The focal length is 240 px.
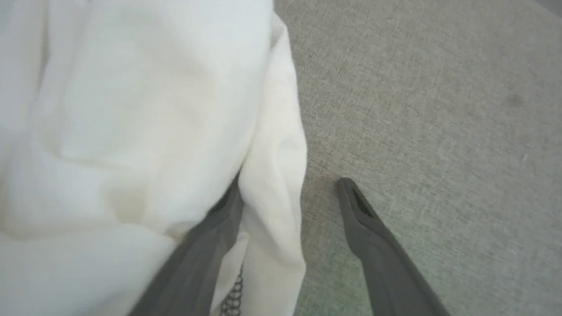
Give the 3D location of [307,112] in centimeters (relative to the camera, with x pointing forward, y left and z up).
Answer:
(10.1, -1.1, 1.9)

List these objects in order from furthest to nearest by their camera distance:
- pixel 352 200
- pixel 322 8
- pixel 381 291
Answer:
pixel 322 8, pixel 352 200, pixel 381 291

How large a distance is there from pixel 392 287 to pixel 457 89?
0.333ft

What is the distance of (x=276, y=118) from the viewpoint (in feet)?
0.306

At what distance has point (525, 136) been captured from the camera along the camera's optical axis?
0.370 ft

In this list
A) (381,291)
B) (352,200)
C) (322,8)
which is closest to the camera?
(381,291)

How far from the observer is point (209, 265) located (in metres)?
0.070

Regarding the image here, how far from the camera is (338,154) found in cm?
9.9

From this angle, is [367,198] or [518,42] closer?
[367,198]

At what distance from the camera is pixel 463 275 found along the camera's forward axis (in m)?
0.096

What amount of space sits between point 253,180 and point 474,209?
9.7cm

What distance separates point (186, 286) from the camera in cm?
6.1

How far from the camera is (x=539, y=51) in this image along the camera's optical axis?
127 millimetres

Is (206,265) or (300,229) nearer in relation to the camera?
(206,265)

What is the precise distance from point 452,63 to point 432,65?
0.012m

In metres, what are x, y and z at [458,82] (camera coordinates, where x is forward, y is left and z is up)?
(0.113, -0.086, 0.037)

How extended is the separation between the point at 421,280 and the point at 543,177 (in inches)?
4.20

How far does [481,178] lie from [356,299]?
77mm

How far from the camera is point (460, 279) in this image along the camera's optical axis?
0.096m

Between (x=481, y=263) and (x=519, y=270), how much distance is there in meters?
0.020

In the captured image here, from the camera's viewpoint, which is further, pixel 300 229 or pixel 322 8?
pixel 322 8

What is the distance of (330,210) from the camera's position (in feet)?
0.313

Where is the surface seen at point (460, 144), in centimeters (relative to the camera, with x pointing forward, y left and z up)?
(10.6, -8.2, 0.6)
